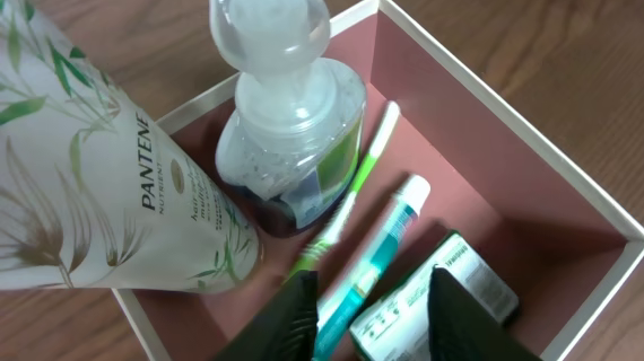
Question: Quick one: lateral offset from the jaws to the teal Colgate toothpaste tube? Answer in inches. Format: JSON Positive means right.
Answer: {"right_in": -0.6}

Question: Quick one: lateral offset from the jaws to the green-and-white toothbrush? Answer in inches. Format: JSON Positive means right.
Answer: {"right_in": -0.9}

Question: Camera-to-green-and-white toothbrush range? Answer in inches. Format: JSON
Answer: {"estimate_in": 9.2}

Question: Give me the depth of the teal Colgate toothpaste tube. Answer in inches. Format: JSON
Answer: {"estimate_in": 8.1}

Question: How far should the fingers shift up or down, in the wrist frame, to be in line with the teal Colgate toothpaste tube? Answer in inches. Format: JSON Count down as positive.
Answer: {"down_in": 3.7}

